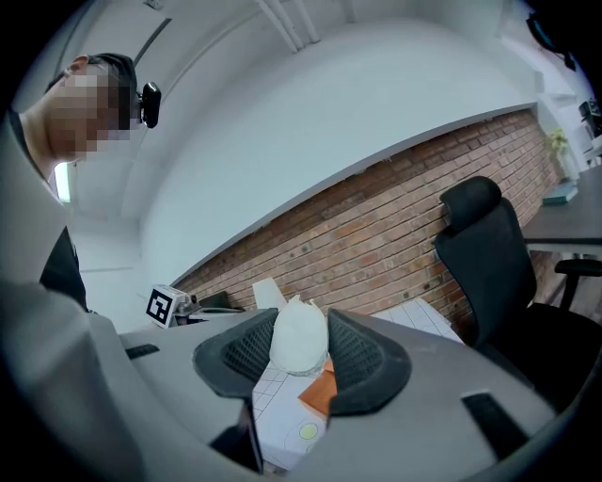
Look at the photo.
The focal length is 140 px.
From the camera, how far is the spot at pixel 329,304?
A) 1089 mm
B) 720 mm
B) 720 mm
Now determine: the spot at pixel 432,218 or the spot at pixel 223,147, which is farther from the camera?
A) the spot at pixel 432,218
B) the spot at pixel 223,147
B) the spot at pixel 223,147
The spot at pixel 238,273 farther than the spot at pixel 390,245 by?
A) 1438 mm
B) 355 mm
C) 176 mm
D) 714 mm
B) 355 mm
